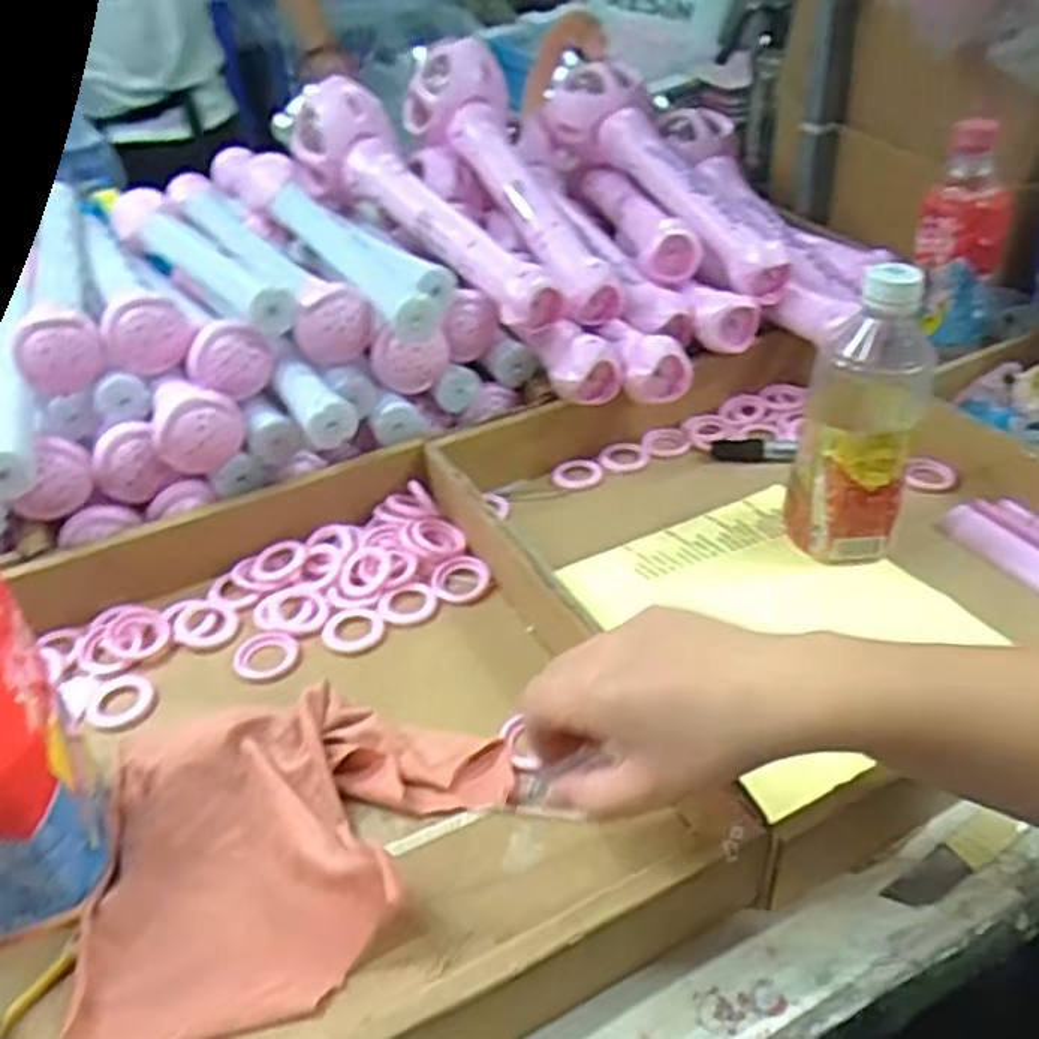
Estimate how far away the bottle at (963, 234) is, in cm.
70.0
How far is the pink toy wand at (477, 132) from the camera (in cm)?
75.2
